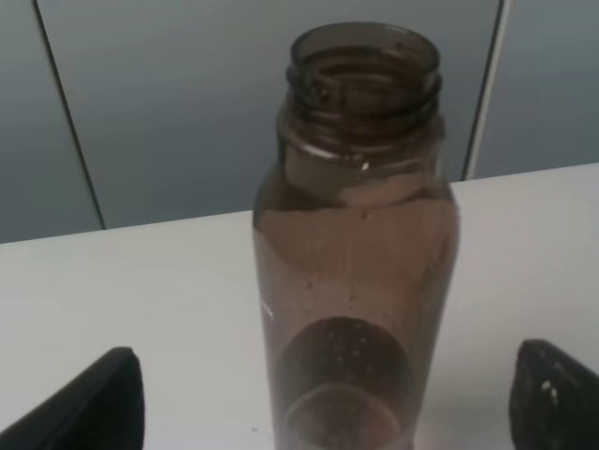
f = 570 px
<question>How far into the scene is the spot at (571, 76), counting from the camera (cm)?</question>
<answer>about 58.0 cm</answer>
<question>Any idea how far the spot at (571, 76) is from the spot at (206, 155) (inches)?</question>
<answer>about 14.8 in</answer>
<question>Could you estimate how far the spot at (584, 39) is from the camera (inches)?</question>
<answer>about 21.9 in</answer>
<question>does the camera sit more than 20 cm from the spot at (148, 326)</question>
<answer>yes</answer>
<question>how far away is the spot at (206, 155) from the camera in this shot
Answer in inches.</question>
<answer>about 22.0 in</answer>
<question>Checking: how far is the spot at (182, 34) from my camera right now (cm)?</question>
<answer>about 47.8 cm</answer>
